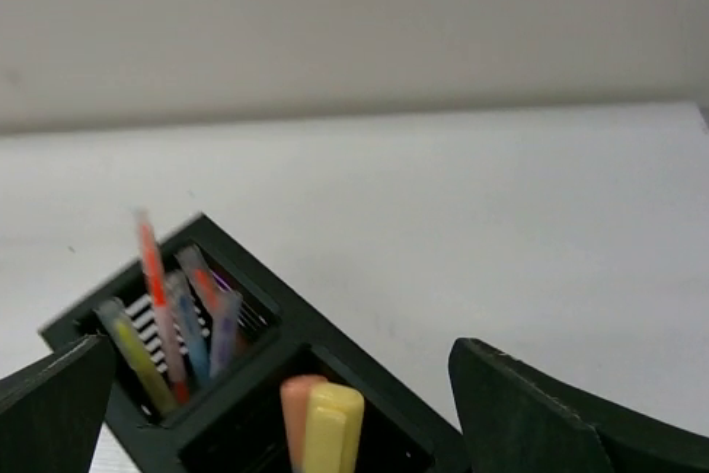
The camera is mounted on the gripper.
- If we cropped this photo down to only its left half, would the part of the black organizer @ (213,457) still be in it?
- yes
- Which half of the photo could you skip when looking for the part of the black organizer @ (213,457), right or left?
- right
